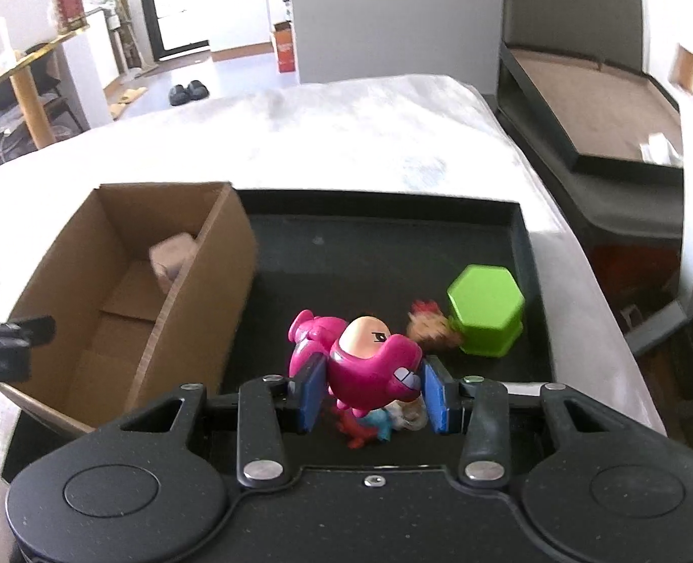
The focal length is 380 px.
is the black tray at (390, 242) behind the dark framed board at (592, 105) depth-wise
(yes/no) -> No.
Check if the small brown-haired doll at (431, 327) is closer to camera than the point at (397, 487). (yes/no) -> No.
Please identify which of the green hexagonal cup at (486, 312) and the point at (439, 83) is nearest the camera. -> The green hexagonal cup at (486, 312).
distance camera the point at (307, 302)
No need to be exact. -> 30 cm.
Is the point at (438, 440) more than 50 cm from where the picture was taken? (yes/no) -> No.
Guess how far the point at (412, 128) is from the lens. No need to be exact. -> 48 cm.
